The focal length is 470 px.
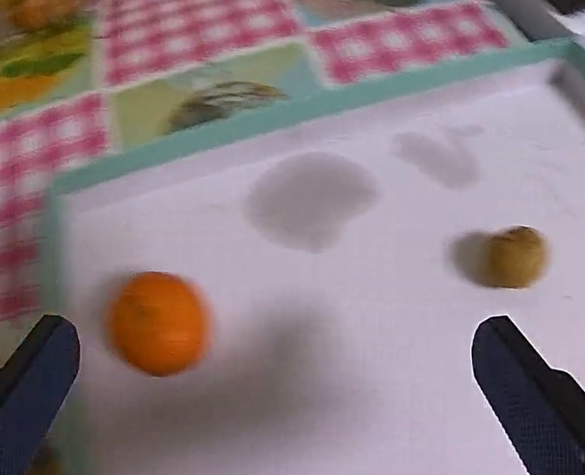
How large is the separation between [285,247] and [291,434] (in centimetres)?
7.7

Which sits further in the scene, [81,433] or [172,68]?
[172,68]

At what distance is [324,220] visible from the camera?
202mm

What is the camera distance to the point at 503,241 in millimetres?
171

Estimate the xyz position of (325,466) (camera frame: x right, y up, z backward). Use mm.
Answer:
(12, -82, -155)

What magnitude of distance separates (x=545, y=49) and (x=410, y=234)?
0.134m

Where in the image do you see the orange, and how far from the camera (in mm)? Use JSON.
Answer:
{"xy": [160, 323], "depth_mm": 153}

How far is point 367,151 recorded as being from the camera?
21.8 cm

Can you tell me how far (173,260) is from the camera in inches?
7.75

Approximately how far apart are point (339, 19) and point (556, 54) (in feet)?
0.428

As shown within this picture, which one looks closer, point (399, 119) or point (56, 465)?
point (56, 465)

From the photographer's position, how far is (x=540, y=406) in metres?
0.076

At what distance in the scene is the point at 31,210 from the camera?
213mm

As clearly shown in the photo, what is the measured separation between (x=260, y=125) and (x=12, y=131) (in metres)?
0.151

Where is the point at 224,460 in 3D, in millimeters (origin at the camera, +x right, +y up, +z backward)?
(-24, -82, -158)

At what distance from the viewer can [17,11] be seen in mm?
262

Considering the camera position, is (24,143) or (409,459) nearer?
(409,459)

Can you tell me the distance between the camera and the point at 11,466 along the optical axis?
0.227 ft
